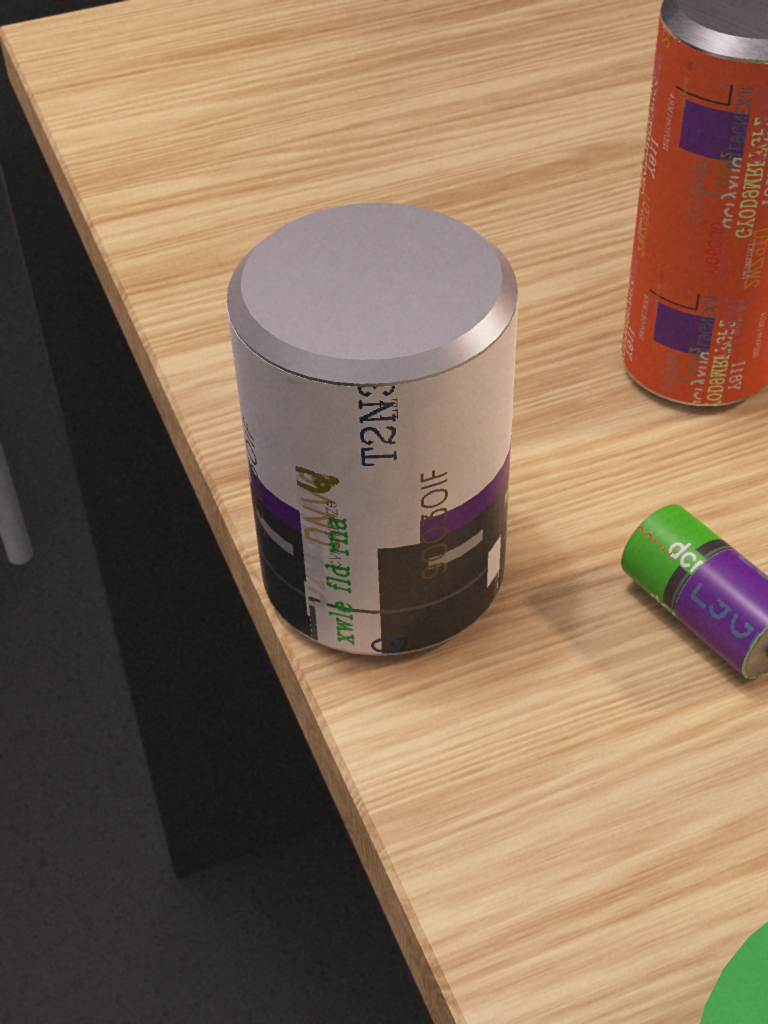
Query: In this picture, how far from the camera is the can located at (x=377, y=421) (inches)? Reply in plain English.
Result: Somewhere near 13.9 inches.
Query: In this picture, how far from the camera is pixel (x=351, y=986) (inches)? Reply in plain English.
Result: Somewhere near 49.8 inches.
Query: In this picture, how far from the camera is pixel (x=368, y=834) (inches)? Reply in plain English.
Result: Somewhere near 15.1 inches.
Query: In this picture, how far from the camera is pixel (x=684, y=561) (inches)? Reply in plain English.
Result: Somewhere near 16.2 inches.
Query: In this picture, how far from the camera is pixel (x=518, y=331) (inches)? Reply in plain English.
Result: Somewhere near 20.7 inches.
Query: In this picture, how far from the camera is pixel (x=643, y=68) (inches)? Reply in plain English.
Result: Somewhere near 25.8 inches.
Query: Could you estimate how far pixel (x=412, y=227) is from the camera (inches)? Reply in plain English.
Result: 15.0 inches, roughly.
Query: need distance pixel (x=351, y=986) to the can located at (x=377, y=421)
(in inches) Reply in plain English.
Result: My estimate is 39.8 inches.
